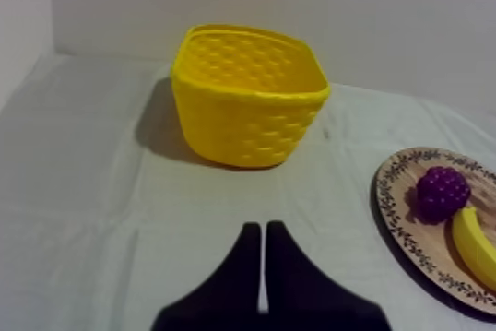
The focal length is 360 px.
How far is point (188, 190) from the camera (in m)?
0.406
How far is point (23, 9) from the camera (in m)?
0.471
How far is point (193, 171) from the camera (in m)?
0.432
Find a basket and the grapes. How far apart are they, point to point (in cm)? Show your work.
Basket: pixel (249, 95), depth ≈ 37.5 cm
Grapes: pixel (442, 192), depth ≈ 40.4 cm
Offset across the image ≈ 26.7 cm
Depth offset = 40.4 - 37.5 = 2.9 cm
Distance = √(offset across the image² + depth offset²) = √(26.7² + 2.9²) = 26.9 cm
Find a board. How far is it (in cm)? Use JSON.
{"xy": [400, 234], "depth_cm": 38.7}
